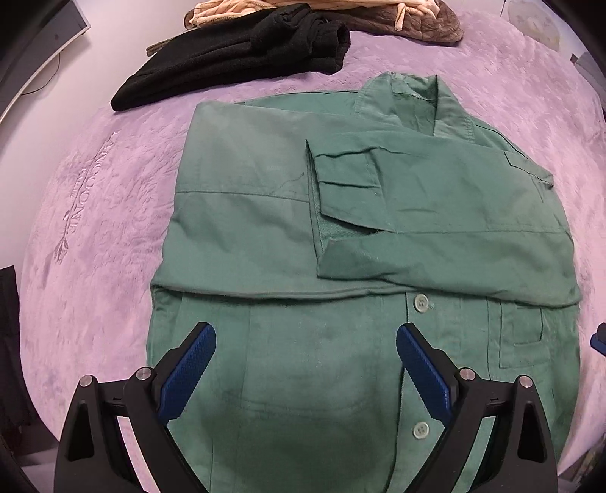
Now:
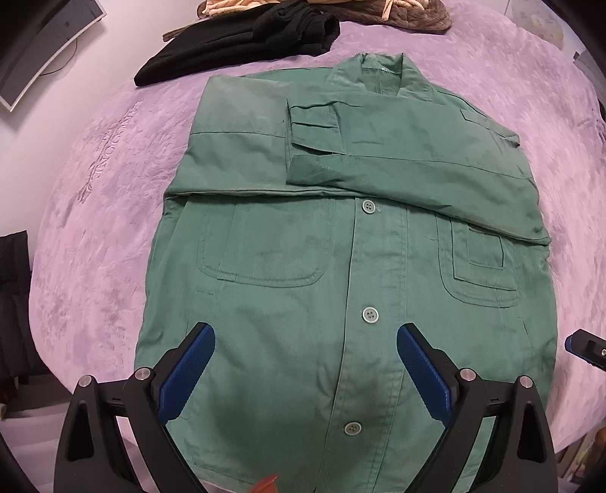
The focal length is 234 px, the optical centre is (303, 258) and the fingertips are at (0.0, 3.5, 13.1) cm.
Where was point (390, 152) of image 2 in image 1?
[444, 223]
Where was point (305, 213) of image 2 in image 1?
[347, 320]
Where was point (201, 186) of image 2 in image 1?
[198, 281]
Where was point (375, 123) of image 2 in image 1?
[422, 178]
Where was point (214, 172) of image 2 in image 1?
[214, 255]
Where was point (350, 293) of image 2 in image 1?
[401, 414]
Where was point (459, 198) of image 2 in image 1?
[513, 278]
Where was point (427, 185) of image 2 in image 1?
[484, 267]
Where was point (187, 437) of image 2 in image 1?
out of view
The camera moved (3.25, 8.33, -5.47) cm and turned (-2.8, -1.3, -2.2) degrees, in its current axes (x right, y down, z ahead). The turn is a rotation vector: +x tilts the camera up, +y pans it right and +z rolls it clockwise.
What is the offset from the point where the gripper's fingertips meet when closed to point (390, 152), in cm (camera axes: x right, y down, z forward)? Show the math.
Same point in image 1: (444, 223)
Lens distortion: too large to triangulate
Estimated depth ≈ 23.3 cm
Right of the camera ≈ 9.9 cm
Down from the camera ≈ -12.0 cm
Offset = (right, down, depth) - fingertips = (9.9, -12.0, 23.3) - (0.0, 3.5, 13.1) = (9.9, -15.5, 10.2) cm
Is that point where the fingertips would close? no
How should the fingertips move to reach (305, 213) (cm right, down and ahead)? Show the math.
Same point in image 1: (347, 320)
Lens distortion: small
Without the rotation = (347, 320) rotated by (2.8, 1.3, 2.2) degrees = (350, 310)
Parallax in y = 310 - 213 = 97 px
Pixels from centre = 310 - 258 = 52 px
Depth = (focal length * move down - pixels from centre * move ahead) / parallax = (234 * 8.33 - 52 * (-5.47)) / 97 = (1949.22 - (-284.44)) / 97 = 2233.66 / 97 = 23.0 cm
Right of the camera = (x - centre x) * depth / focal length = (305 - 303) * 23.0 / 234 = 0.2 cm
Down from the camera = (y - centre y) * depth / focal length = (213 - 258) * 23.0 / 234 = -4.4 cm
Offset = (right, down, depth) - fingertips = (0.2, -4.4, 23.0) - (0.0, 3.5, 13.1) = (0.2, -7.9, 9.9) cm
Is that point where the fingertips would close? no
